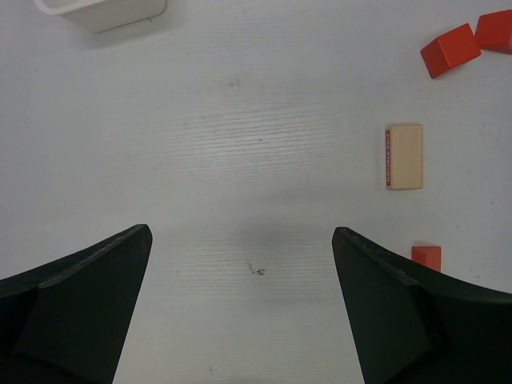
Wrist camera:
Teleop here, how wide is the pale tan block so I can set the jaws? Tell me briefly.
31 mm or so.
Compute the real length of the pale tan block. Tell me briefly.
Roughly 57 mm at its longest.
